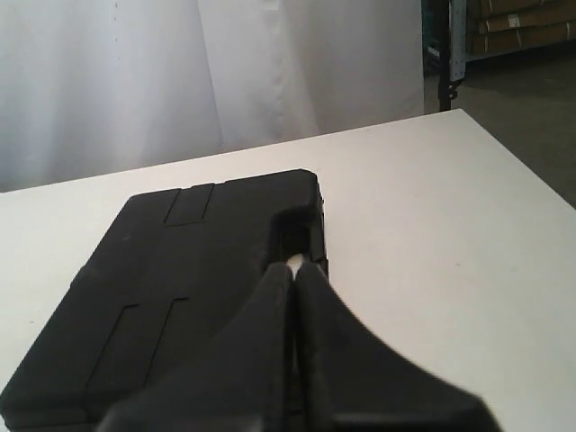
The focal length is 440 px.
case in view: True
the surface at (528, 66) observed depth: 273.5 cm
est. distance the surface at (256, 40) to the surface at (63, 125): 37.9 cm
